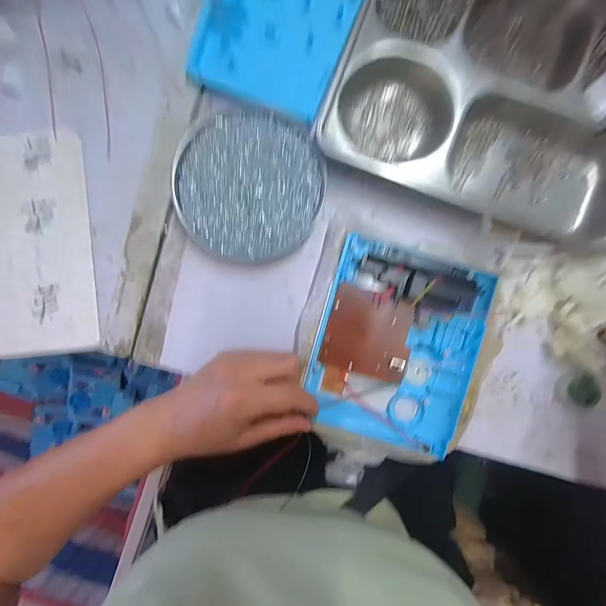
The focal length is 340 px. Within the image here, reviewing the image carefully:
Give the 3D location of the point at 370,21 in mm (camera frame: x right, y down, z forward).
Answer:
(58, -241, 307)

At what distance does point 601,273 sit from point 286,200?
0.291m

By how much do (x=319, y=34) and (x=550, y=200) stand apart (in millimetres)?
262

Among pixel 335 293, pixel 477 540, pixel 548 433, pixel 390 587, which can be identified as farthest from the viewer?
pixel 477 540

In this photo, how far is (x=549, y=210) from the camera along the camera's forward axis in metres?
0.322

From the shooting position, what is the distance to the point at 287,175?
1.072ft

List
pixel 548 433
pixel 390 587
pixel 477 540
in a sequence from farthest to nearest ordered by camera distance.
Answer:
pixel 477 540 → pixel 548 433 → pixel 390 587

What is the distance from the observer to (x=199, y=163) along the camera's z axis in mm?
328

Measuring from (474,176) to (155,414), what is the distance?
353mm

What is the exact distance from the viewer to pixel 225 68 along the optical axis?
1.093 ft

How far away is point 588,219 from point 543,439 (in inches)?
8.43

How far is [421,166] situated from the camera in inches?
12.42

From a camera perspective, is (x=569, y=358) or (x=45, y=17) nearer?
(x=569, y=358)

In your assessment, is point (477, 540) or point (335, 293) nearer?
point (335, 293)

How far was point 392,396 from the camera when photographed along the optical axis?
29.9 cm

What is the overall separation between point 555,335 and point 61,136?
506mm

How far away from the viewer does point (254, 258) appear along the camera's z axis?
32.9cm

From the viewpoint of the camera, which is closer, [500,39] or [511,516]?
[500,39]

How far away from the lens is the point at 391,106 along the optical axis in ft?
1.096

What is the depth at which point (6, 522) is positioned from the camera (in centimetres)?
26.9

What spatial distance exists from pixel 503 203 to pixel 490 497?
0.935 m

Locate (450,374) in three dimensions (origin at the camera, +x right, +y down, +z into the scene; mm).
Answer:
(129, 63, 292)

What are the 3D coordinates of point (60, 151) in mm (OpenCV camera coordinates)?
(-232, -144, 348)
